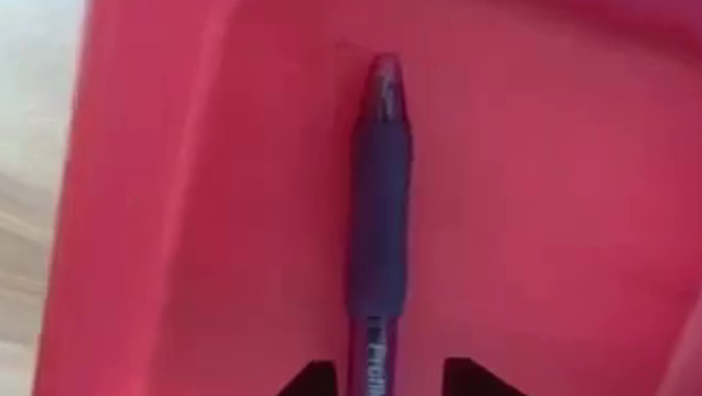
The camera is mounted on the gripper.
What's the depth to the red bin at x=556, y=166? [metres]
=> 0.151 m
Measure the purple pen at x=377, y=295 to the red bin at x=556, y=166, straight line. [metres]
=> 0.047 m
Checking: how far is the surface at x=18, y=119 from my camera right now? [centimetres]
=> 12.8 cm
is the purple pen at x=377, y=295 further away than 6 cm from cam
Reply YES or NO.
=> YES
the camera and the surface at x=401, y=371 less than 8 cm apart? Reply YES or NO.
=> NO
